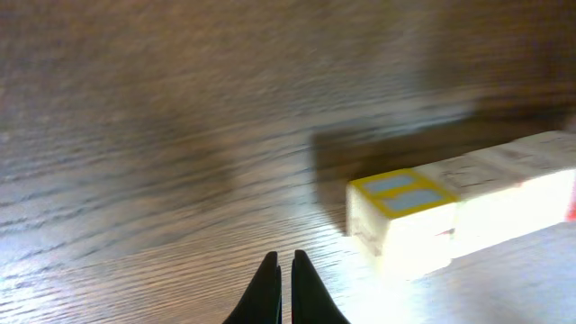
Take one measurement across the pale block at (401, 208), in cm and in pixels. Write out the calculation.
Actual size ≈ 4.2 cm
Opposite edges: (401, 170), (401, 278)
Apparent size = 278 - 170 = 108 px
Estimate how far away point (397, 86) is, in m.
0.113
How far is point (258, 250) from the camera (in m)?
0.121
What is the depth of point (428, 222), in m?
0.101
